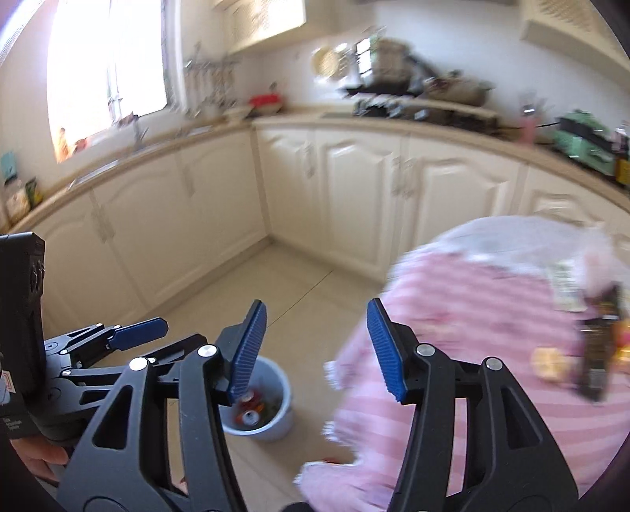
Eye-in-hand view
How far from the camera would you say pixel (202,229) is? Reply in plain English.

Roughly 1134 mm from the viewpoint.

Find a pink striped tablecloth. Give the pixel, then the depth in mm. If it isn't there, say 'can't see it'.

(473,315), 175 mm

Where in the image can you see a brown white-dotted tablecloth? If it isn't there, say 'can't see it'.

can't see it

Work out how far pixel (436,199) is from the camera's viewpoint. Reply in plain English.

Roughly 751 mm.

Where in the image can you see the white bin? If it isn't there, say 'can't see it'.

(272,410)

